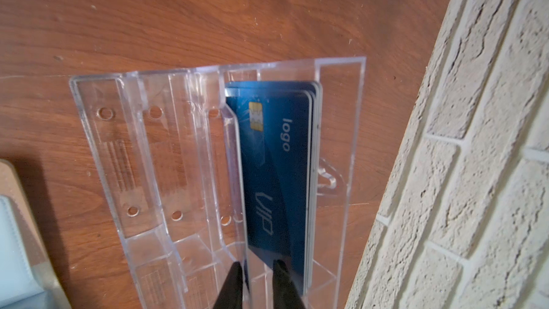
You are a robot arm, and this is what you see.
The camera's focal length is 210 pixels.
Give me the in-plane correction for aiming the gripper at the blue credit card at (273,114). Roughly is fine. 0.00 meters to the right and 0.07 meters up should do it.
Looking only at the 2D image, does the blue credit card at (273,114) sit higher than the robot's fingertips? Yes.
